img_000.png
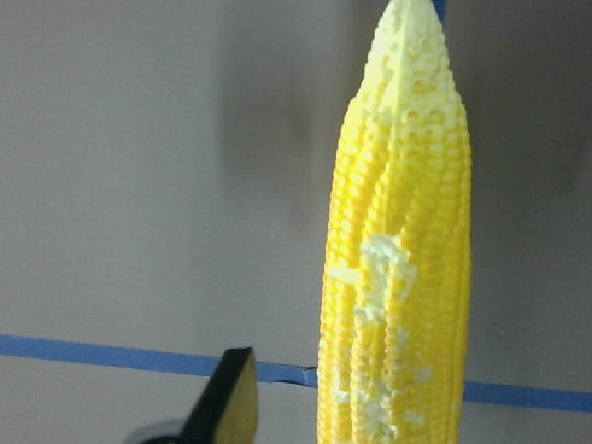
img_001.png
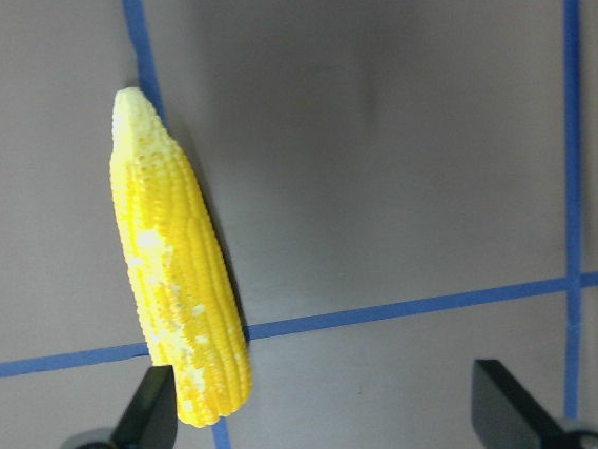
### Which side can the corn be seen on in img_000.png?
right

